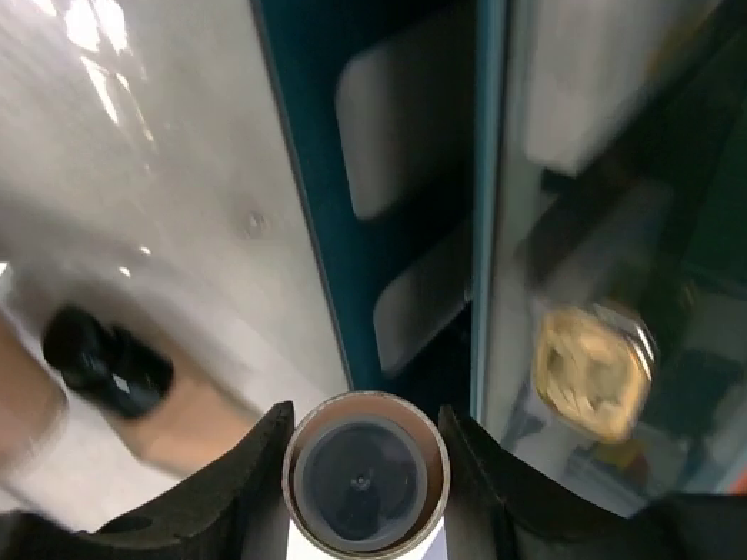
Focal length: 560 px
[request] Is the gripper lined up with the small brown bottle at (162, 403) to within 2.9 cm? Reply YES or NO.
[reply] NO
